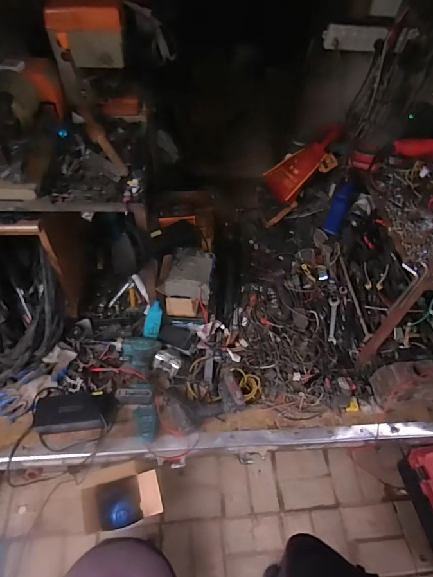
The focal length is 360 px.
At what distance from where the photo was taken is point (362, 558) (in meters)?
1.112

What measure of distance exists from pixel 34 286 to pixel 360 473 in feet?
4.195

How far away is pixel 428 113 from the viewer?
1.019m

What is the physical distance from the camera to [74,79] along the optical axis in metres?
0.928

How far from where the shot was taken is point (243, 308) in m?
1.267

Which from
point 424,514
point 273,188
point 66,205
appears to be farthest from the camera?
point 273,188

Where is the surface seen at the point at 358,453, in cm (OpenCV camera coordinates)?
(51.7, 59.8, 131.0)

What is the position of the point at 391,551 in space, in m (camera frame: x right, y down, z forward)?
(0.554, 0.832, 1.141)

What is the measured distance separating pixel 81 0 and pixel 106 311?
2.831 feet

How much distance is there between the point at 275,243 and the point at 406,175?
54.5cm

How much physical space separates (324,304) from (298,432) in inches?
17.44

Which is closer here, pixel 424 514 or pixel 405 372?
pixel 405 372

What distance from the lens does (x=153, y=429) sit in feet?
3.348

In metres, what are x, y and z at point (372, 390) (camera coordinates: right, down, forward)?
(0.480, 0.315, 1.107)

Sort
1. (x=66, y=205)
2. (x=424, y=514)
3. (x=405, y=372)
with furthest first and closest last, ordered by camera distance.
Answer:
(x=424, y=514)
(x=405, y=372)
(x=66, y=205)

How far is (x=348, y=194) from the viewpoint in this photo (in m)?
1.277

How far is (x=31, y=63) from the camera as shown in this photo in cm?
90.9

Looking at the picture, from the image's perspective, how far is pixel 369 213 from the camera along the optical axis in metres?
1.342

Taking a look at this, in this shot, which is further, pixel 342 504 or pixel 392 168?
pixel 342 504

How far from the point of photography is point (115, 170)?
89.4 centimetres

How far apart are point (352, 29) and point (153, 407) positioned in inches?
55.48

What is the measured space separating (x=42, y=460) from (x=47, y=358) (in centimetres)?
28.1

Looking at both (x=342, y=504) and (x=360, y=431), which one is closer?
(x=360, y=431)
